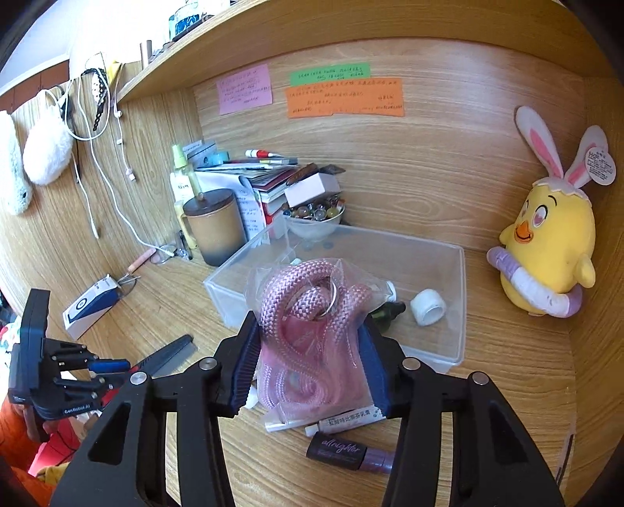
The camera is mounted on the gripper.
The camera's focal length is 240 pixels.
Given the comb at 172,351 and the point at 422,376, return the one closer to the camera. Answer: point at 422,376
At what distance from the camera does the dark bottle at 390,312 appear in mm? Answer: 249
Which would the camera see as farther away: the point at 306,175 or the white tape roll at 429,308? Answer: point at 306,175
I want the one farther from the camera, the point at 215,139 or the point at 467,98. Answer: point at 215,139
